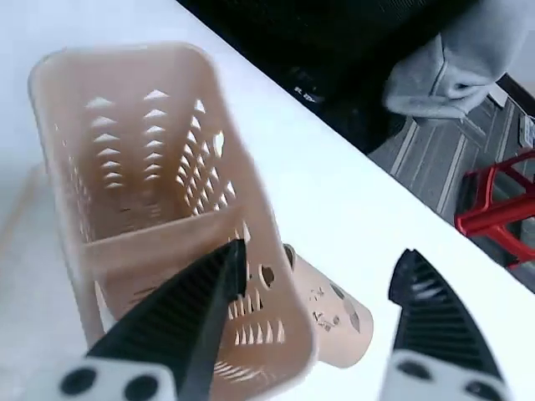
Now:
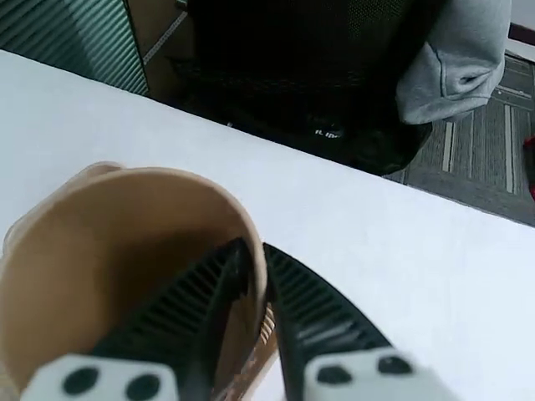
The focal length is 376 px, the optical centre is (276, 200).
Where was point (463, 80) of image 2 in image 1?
[456, 86]
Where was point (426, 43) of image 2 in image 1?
[439, 35]
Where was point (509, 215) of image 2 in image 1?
hidden
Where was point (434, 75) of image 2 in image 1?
[433, 69]
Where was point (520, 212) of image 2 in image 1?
hidden
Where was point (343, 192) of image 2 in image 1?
[318, 150]
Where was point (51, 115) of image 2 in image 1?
out of view
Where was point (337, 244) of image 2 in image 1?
[297, 200]
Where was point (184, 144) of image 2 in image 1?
[161, 34]
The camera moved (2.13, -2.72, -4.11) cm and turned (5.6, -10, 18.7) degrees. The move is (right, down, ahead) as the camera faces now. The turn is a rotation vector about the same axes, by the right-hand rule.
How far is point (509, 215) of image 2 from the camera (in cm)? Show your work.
Match in image 1: hidden, so can't triangulate
Depth by eye ≈ 127.5 cm
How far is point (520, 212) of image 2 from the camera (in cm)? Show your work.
Match in image 1: hidden, so can't triangulate
Depth by eye ≈ 129.0 cm
